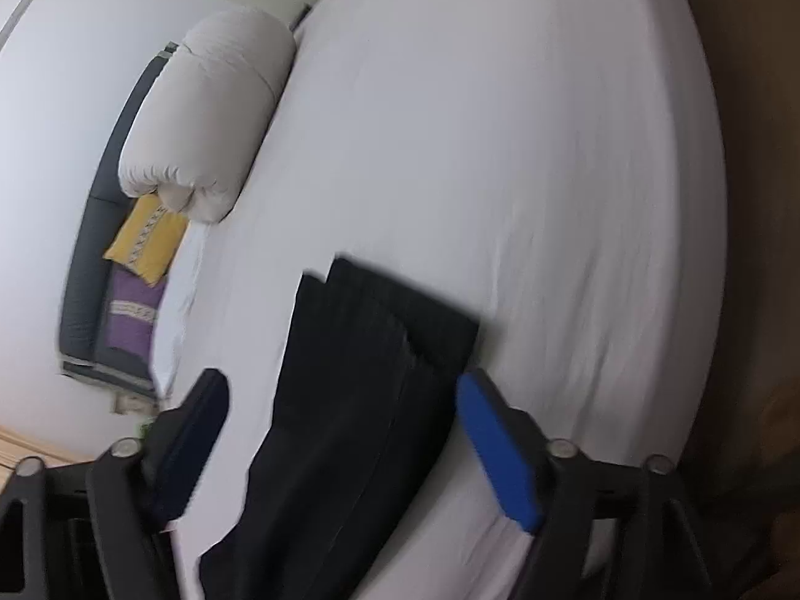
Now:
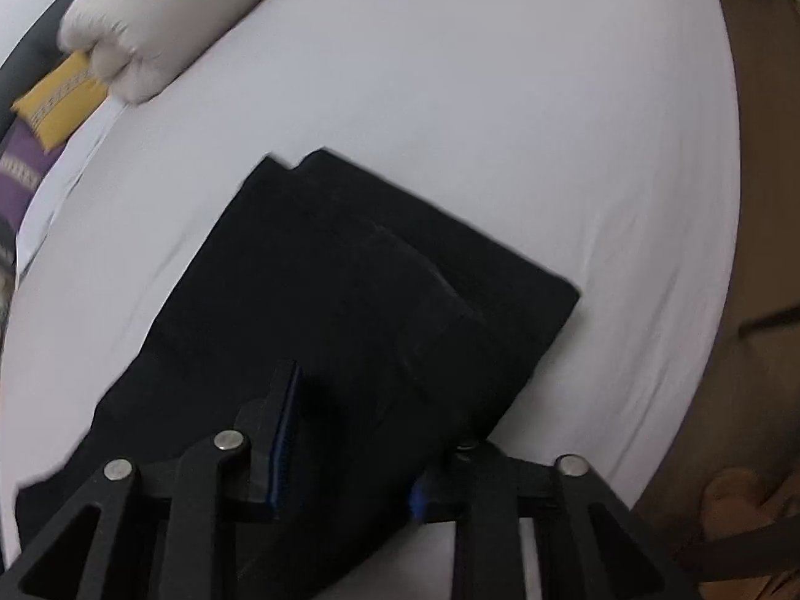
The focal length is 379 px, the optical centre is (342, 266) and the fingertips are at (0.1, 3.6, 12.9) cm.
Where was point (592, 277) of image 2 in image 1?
[502, 297]
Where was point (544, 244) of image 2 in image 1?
[465, 283]
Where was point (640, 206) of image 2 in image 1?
[541, 216]
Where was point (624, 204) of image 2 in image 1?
[527, 221]
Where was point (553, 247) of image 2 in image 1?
[471, 284]
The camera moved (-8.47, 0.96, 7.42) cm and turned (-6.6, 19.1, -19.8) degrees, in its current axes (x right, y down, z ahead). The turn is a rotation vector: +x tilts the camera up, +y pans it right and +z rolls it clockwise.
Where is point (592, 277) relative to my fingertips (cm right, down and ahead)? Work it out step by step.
Match in image 1: (502, 297)
Lens distortion: too large to triangulate
Estimated depth ≈ 13.5 cm
Right of the camera ≈ 10.6 cm
Down from the camera ≈ 0.4 cm
Offset = (right, down, depth) - fingertips = (10.6, 0.4, 13.5) - (0.1, 3.6, 12.9) = (10.5, -3.2, 0.6) cm
If I closed now, would that point be between the fingertips? no
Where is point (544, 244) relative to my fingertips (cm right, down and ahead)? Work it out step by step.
Match in image 1: (465, 283)
Lens distortion: large, but it has little effect on this depth
Without the rotation = (465, 283) rotated by (6.6, -19.1, 19.8) degrees = (332, 258)
Disparity in x = 332 - 544 = -212 px
Pixels from centre = 332 - 342 = -10 px
Depth = (focal length · move right - pixels from centre · move ahead) / disparity = (379 · (-8.47) - (-10) · 7.42) / (-212) = (-3210.13 - (-74.2)) / (-212) = -3135.93 / (-212) = 14.8 cm
Right of the camera ≈ 8.8 cm
Down from the camera ≈ -1.0 cm
Offset = (right, down, depth) - fingertips = (8.8, -1.0, 14.8) - (0.1, 3.6, 12.9) = (8.7, -4.6, 1.9) cm
If I closed now, would that point be between the fingertips? no
